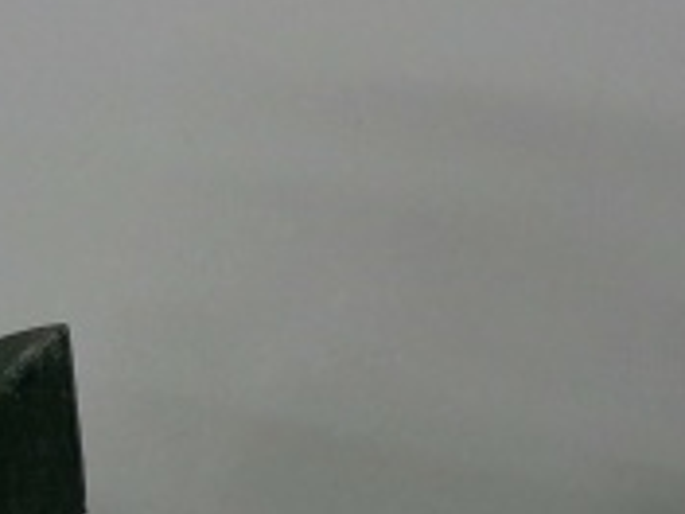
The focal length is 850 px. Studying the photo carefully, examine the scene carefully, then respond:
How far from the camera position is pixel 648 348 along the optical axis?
0.125 m

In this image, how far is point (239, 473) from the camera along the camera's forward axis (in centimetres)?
11.9

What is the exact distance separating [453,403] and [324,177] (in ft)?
0.155

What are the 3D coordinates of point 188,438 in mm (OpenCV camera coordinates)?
(-22, 26, 122)

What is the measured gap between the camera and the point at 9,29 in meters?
0.177

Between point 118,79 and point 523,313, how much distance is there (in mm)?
90

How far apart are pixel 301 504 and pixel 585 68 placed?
3.75 inches

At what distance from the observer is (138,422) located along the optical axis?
0.125 metres

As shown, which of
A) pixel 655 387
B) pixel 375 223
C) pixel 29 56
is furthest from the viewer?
pixel 29 56

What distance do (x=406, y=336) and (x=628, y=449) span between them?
36mm

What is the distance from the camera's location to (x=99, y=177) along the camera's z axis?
0.152m

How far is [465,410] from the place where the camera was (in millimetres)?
122

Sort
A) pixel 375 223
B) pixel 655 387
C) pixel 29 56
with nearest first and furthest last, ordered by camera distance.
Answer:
pixel 655 387 < pixel 375 223 < pixel 29 56

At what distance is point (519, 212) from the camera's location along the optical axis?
14.1 cm

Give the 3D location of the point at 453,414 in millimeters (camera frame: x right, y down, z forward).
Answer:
(16, 23, 121)

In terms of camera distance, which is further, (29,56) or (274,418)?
(29,56)

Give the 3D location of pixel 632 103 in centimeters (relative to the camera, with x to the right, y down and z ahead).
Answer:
(5.2, -2.7, 15.2)

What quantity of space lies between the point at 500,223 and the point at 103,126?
0.247 ft

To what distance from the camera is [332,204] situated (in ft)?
0.474

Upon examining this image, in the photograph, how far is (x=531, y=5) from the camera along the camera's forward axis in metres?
0.168

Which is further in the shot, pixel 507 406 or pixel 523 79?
pixel 523 79

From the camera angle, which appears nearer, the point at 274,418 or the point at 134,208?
the point at 274,418

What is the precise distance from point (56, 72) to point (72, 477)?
0.331 ft
